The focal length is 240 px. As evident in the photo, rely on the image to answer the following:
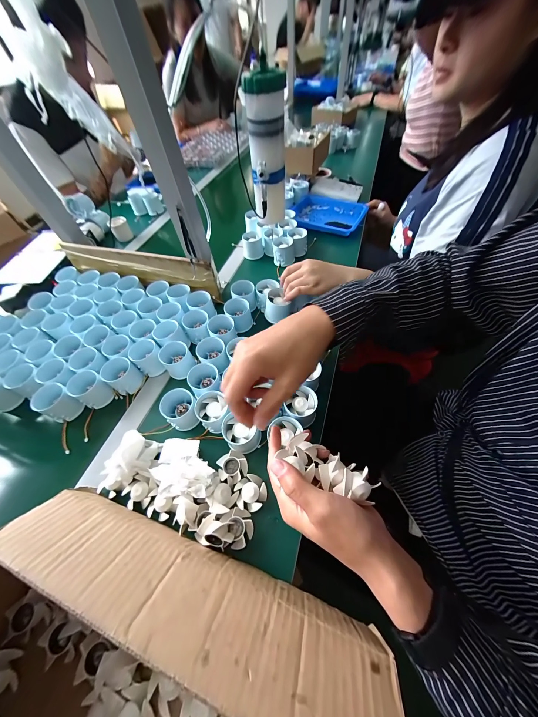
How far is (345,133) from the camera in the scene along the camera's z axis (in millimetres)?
1078

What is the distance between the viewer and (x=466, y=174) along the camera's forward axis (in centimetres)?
41.2

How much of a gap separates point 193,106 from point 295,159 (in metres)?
1.31

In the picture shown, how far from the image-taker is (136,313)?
49.7 cm

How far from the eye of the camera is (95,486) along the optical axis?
347 millimetres

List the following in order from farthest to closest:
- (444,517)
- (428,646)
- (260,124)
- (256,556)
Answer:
(444,517)
(260,124)
(256,556)
(428,646)

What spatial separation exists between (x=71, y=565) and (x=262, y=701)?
0.20m

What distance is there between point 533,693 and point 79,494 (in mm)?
470

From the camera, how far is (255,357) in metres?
0.23

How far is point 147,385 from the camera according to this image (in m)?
0.46

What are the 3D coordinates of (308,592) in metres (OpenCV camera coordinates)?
(0.045, 0.272, 0.274)

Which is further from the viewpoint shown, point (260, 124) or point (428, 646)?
point (260, 124)

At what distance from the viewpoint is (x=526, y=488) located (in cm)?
32.8

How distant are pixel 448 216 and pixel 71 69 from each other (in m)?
1.48

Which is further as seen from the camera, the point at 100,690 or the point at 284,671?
the point at 100,690

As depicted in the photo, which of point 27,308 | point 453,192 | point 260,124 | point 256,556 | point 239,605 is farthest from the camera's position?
point 27,308

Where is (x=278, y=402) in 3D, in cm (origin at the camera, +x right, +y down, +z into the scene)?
(0.9, 4.5, 24.3)

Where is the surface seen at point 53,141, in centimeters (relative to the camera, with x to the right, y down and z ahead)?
(-83.1, -84.0, 91.0)

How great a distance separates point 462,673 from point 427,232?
606 millimetres

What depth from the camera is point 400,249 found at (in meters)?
0.60

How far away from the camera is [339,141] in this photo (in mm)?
1083

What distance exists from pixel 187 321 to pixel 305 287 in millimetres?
253

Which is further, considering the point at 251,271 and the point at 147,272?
the point at 251,271
